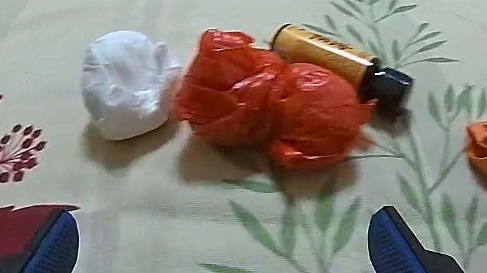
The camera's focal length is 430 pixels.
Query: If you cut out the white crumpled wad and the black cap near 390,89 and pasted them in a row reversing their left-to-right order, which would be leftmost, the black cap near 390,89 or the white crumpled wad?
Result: the black cap
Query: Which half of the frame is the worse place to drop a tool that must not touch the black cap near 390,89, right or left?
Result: right
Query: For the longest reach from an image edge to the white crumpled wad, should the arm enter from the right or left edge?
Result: right
